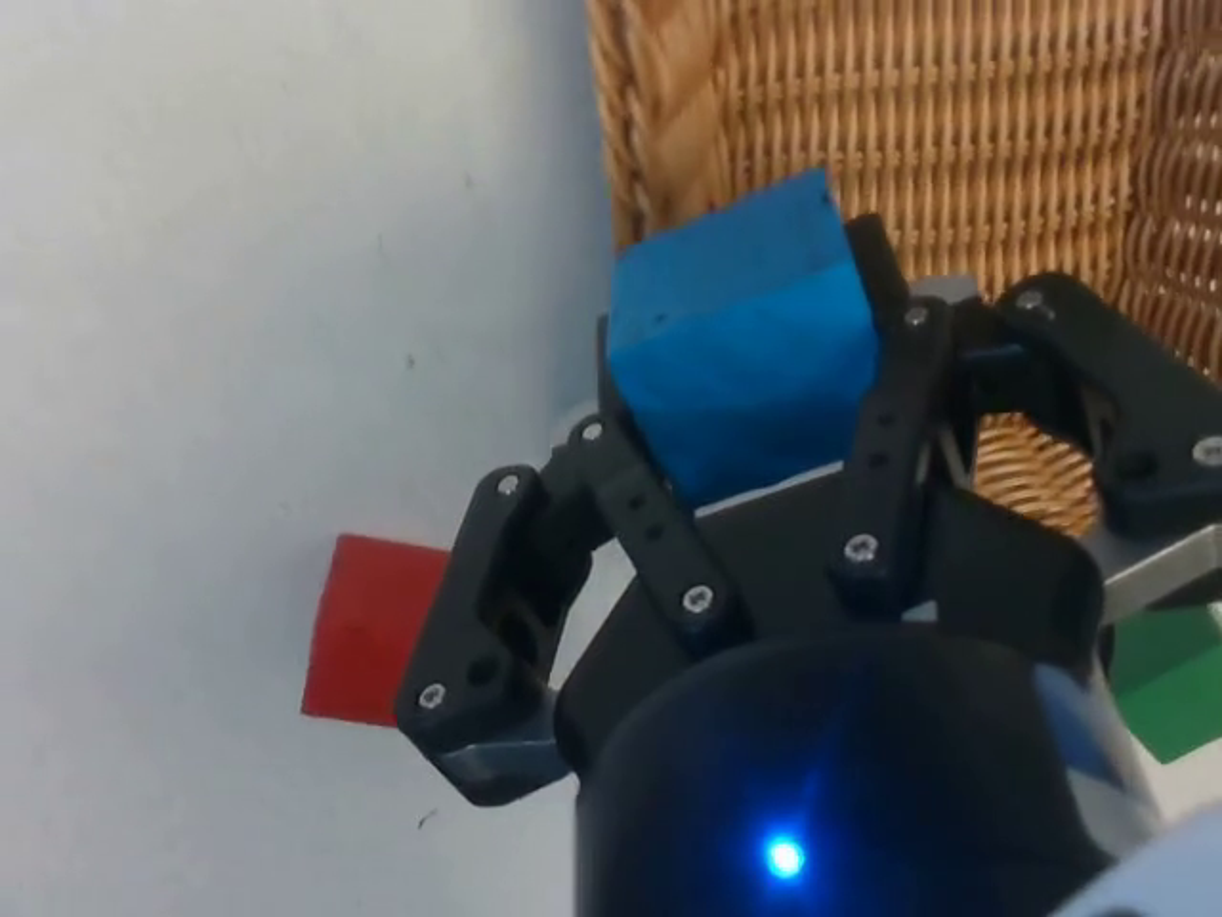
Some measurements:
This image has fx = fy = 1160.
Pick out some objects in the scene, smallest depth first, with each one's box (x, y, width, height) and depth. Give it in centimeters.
- wicker basket: [588, 0, 634, 533], 34.7 cm
- red cube: [302, 535, 147, 191], 42.1 cm
- green cube: [1111, 602, 111, 160], 43.6 cm

